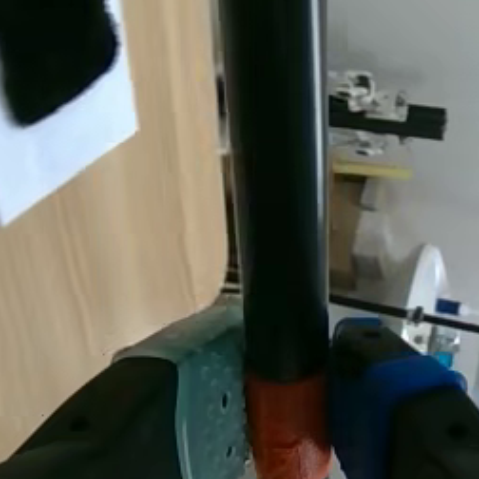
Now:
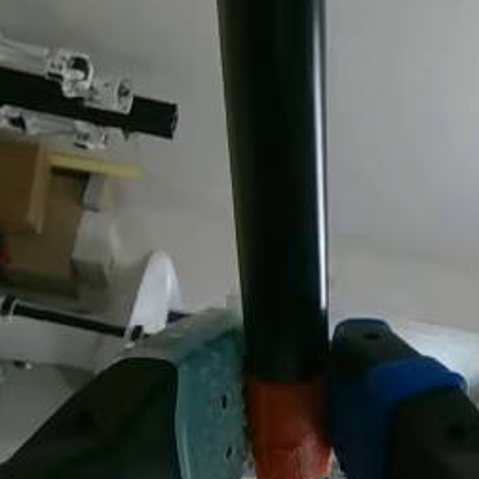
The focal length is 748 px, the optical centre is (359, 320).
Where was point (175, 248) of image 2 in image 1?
[443, 240]
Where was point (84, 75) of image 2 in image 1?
[367, 90]
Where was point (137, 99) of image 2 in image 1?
[412, 107]
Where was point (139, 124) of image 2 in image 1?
[413, 129]
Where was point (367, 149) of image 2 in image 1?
out of view
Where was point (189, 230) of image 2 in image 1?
[454, 224]
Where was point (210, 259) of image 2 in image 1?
[474, 250]
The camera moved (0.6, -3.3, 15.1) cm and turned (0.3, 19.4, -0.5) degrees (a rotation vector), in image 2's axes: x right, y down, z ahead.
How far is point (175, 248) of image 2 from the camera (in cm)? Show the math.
Same point in image 1: (443, 240)
Lens distortion: small
Without the rotation = (443, 240) rotated by (-0.3, -19.4, 0.5) degrees = (187, 242)
Shift in x = 187 - 175 = 12 px
Pixels from centre = 187 - 359 = -172 px
Depth = (focal length * move right - pixels from centre * move ahead) / shift = (748 * 0.6 - (-172) * 15.1) / 12 = (448.8 - (-2597.2)) / 12 = 3046 / 12 = 253.8 cm
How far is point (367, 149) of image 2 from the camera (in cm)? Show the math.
Same point in image 1: out of view, so can't triangulate
Depth by eye ≈ 199.7 cm
